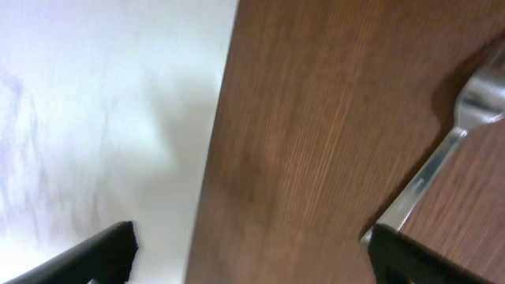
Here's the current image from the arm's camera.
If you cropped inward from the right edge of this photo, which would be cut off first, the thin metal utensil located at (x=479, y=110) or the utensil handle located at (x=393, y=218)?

The thin metal utensil

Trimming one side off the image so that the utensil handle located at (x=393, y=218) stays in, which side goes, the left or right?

Left

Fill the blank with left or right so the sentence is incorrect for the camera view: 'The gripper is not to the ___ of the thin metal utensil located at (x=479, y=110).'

Left

